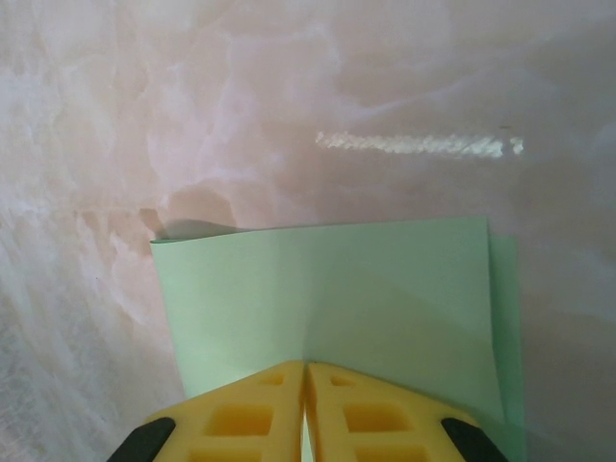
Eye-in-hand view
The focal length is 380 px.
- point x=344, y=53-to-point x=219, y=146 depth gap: 22 millimetres
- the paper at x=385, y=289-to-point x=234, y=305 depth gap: 25 millimetres
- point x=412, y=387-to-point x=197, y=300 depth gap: 30 millimetres
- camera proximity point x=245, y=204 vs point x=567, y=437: point x=567, y=437
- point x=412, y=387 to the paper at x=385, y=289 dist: 21 millimetres
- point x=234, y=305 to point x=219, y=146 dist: 40 millimetres
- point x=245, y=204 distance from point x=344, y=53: 39 millimetres
